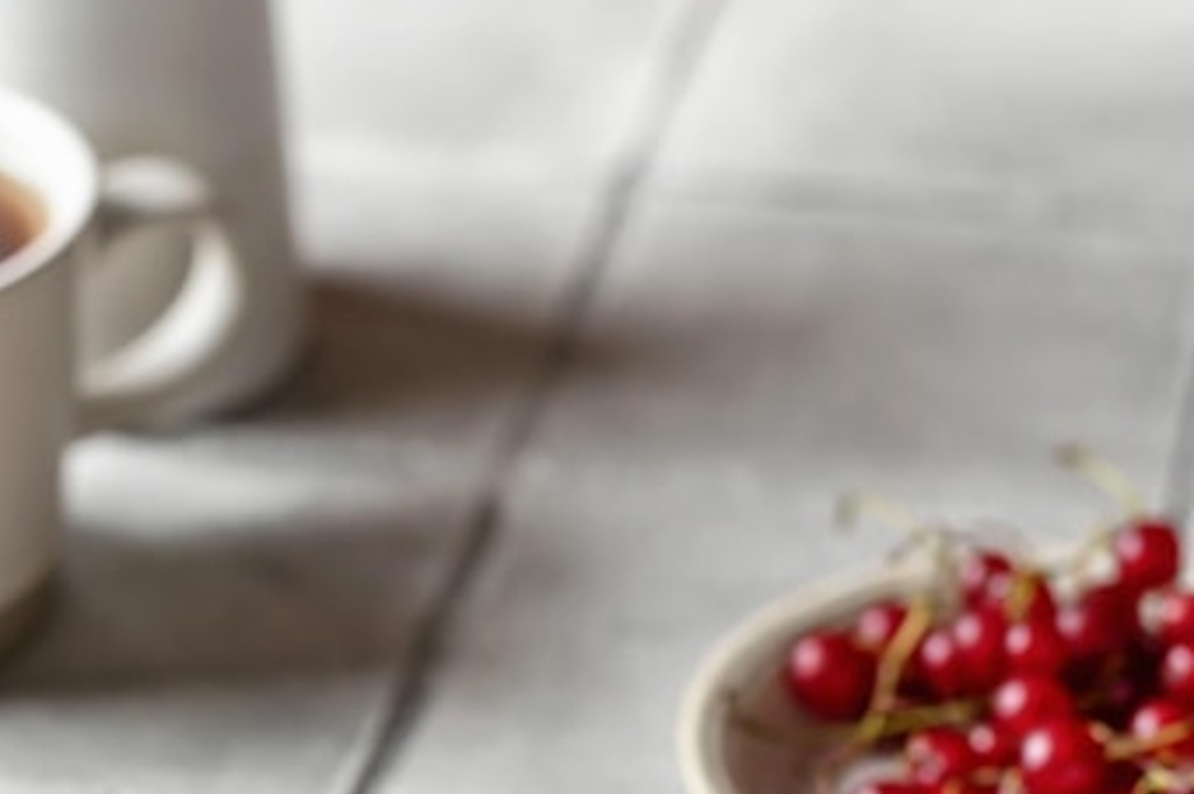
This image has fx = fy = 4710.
<question>How long is the mug handle at pixel <183, 316> please?
A. 0.05 metres B. 0.08 metres C. 0.13 metres</question>
<answer>A</answer>
<question>What would you say the width of the mug handle at pixel <183, 316> is? Report lengths in metres. Round it.</question>
<answer>0.03 metres.</answer>
